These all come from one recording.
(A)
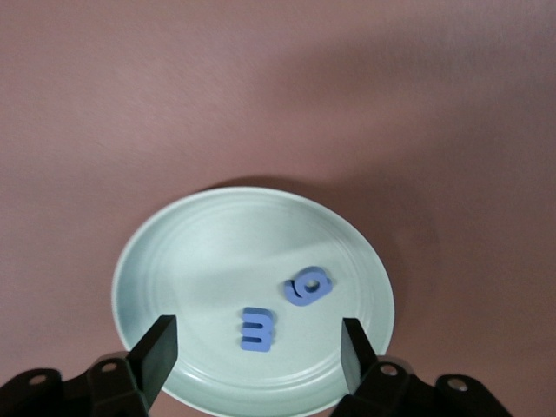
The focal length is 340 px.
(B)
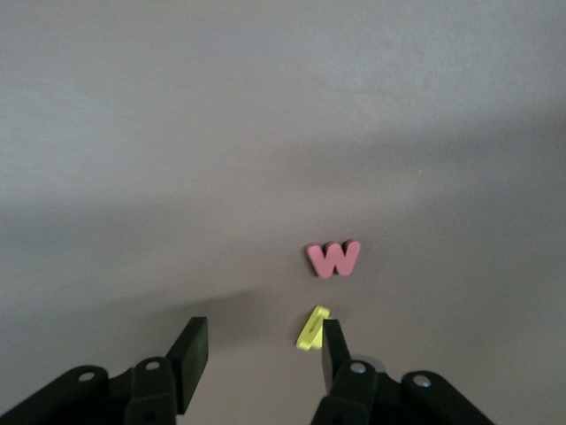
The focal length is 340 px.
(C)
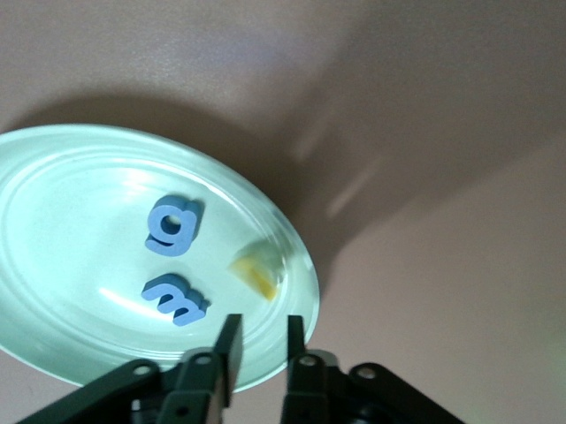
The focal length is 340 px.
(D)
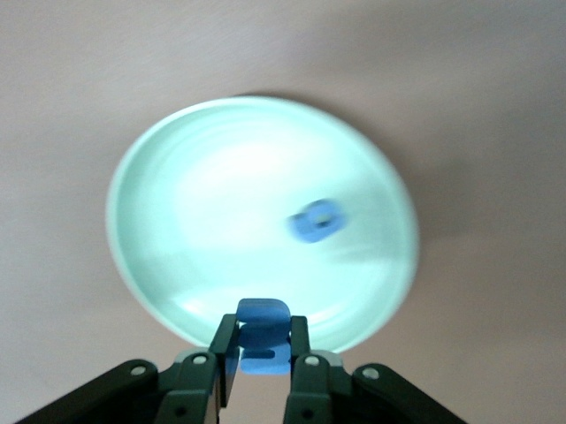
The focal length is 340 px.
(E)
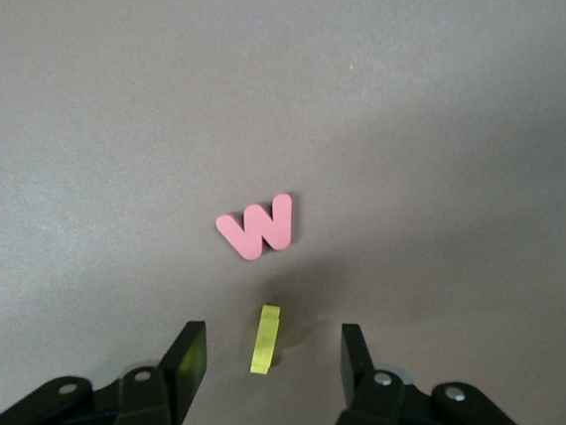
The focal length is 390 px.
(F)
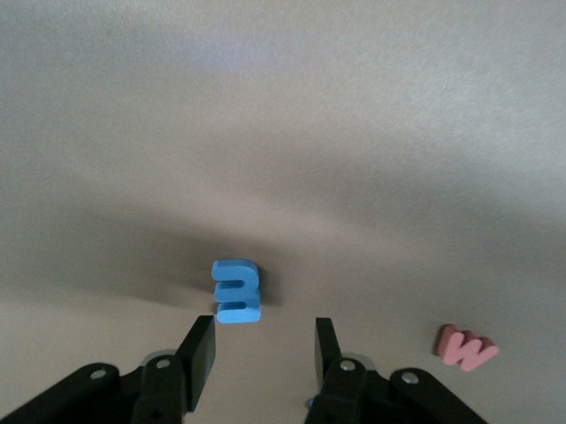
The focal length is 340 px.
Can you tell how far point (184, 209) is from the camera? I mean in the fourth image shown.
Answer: Somewhere near 24.4 cm.
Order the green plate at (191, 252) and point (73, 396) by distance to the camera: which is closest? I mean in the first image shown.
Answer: That's point (73, 396).
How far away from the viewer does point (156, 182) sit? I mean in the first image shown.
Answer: Maybe 23.5 cm.
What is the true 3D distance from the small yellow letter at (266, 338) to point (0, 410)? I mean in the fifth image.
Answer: About 14.2 cm.
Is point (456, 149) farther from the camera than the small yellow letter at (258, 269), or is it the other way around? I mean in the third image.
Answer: Probably the small yellow letter at (258, 269).
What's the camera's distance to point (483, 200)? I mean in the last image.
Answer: I'd estimate 17.9 cm.
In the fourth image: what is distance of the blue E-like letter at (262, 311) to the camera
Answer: 14.6 cm or so.
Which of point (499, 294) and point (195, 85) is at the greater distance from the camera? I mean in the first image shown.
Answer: Point (499, 294) is further away.
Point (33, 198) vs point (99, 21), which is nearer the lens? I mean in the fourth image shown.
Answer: Closer: point (99, 21)
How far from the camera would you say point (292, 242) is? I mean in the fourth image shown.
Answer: Somewhere near 24.3 cm.
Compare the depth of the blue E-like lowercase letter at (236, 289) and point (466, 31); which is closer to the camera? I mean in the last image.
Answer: Point (466, 31), I think.
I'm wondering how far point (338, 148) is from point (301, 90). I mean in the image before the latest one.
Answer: My estimate is 3.1 cm.
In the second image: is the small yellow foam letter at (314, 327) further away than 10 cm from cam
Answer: yes
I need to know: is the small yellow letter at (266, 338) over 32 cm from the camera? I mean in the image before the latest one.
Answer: no
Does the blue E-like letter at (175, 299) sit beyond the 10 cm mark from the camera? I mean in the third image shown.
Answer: yes
